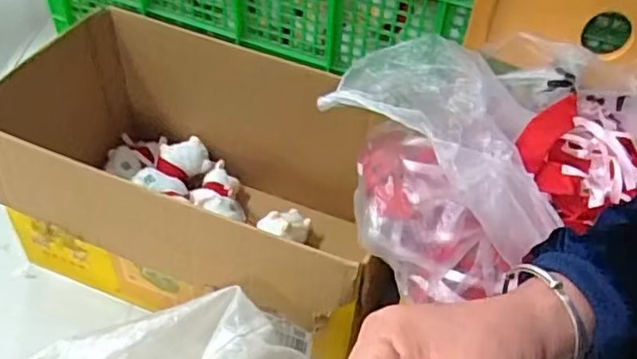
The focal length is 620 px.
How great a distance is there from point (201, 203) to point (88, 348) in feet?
1.19

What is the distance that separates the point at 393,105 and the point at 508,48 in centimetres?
15.1

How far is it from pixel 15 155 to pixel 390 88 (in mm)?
451

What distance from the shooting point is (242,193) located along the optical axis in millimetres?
1042

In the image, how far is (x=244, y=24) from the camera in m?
0.87

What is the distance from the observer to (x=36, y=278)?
933 millimetres

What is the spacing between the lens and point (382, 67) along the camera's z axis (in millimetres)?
622

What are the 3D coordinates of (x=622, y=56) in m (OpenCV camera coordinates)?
(0.316, -0.128, 0.634)

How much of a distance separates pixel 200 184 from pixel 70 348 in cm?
43.3

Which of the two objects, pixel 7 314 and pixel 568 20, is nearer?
pixel 568 20

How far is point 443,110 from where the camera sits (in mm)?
570

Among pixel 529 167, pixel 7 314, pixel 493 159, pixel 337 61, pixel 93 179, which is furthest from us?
pixel 7 314

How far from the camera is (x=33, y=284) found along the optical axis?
0.93 metres

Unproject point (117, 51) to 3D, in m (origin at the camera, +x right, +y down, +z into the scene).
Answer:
(-0.303, -0.193, 0.949)

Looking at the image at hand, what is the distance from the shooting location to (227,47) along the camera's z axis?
0.88 meters

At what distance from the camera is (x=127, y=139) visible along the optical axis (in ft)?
3.48

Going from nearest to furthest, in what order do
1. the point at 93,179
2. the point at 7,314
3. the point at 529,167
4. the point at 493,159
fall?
the point at 493,159, the point at 529,167, the point at 93,179, the point at 7,314

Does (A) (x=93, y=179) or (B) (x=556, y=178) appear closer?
(B) (x=556, y=178)

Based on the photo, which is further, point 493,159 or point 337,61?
point 337,61

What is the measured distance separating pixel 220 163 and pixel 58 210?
0.975 ft

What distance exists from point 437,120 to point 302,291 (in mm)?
248

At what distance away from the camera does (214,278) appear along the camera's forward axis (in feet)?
2.39

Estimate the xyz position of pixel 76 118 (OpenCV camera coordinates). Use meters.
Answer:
(-0.362, -0.091, 0.942)
